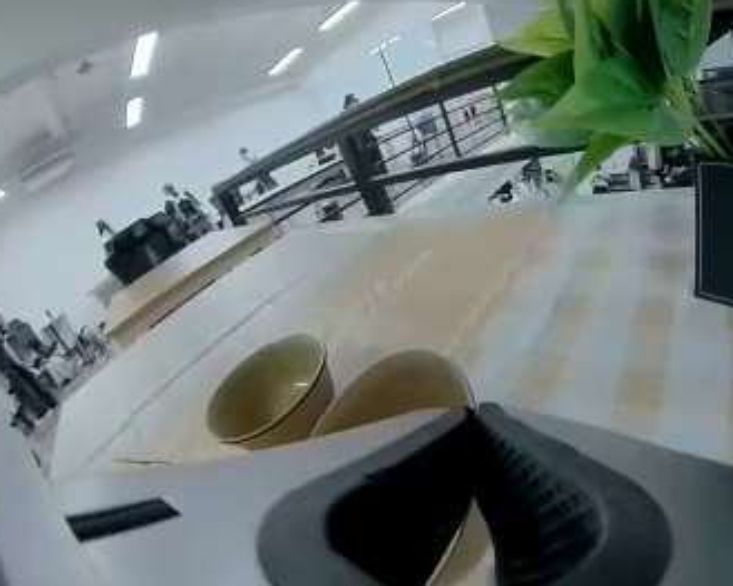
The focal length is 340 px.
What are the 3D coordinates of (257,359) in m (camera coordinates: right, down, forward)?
(-0.107, 0.065, 0.341)

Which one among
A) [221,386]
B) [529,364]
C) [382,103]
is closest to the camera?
[529,364]

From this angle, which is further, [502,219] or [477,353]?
[502,219]

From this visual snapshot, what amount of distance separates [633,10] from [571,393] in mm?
230

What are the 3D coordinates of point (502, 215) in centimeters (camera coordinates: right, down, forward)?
(20.0, -11.6, 46.7)

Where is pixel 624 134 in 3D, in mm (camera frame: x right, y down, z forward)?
(110, -69, 107)

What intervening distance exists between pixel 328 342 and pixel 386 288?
10.2 cm

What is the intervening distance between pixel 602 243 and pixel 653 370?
0.179 meters

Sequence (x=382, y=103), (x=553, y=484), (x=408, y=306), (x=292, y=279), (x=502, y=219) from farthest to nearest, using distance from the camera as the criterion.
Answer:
(x=382, y=103) > (x=292, y=279) > (x=502, y=219) > (x=408, y=306) > (x=553, y=484)

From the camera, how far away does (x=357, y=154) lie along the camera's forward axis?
3.430ft

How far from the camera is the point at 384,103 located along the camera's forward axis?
796 mm

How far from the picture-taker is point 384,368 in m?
0.167

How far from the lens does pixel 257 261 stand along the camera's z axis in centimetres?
89.8

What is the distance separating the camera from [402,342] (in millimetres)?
337

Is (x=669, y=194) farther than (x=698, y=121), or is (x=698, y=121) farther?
(x=669, y=194)

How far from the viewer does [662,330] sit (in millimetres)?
182

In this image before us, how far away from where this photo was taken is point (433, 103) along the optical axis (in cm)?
70.6

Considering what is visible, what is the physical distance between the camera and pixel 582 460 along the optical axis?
66 millimetres

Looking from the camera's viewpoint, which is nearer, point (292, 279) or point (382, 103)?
point (292, 279)

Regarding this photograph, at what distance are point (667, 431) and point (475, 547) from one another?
124 millimetres

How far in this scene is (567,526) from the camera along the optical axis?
2.39 inches

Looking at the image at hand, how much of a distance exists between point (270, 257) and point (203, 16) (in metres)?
2.319

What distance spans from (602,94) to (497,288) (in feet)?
0.789
